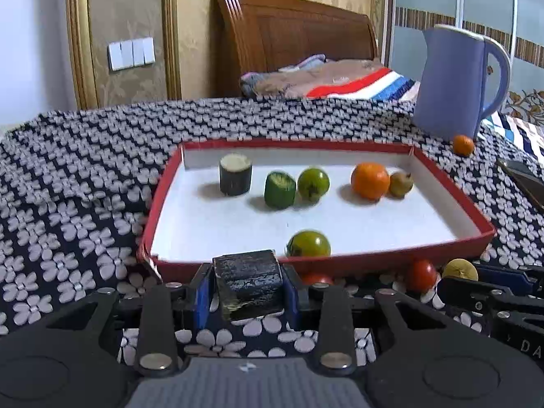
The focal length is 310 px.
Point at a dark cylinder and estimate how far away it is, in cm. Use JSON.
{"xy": [235, 173], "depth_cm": 31.2}
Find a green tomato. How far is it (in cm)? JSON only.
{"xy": [313, 184], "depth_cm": 30.6}
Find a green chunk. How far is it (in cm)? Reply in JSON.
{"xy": [279, 190], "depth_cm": 30.2}
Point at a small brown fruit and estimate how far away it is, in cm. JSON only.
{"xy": [401, 184], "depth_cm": 32.1}
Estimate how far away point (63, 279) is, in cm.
22.5
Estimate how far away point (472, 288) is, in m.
0.142
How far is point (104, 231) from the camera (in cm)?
27.8
